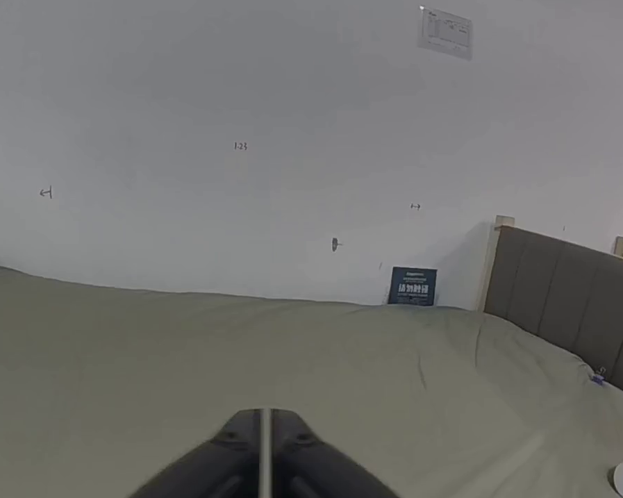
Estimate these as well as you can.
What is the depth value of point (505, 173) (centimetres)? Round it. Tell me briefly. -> Relative to the camera, point (505, 173) sits at a depth of 138 centimetres.
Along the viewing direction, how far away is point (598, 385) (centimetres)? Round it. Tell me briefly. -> In camera coordinates, point (598, 385) has a depth of 72 centimetres.
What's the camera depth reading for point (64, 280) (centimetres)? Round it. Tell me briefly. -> The distance from the camera to point (64, 280) is 106 centimetres.
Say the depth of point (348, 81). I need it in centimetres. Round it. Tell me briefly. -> From where the picture was taken, point (348, 81) is about 121 centimetres away.
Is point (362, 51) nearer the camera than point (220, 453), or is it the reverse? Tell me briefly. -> Of point (362, 51) and point (220, 453), the lower depth value goes to point (220, 453).
